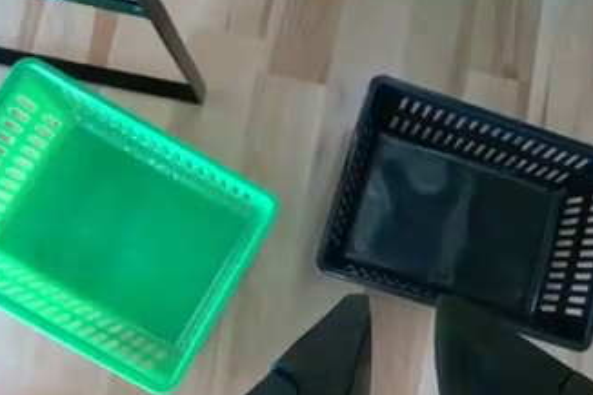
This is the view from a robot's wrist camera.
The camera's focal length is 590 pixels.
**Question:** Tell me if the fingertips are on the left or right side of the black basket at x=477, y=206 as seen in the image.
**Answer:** left

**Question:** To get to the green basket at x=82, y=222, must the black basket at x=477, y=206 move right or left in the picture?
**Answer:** left

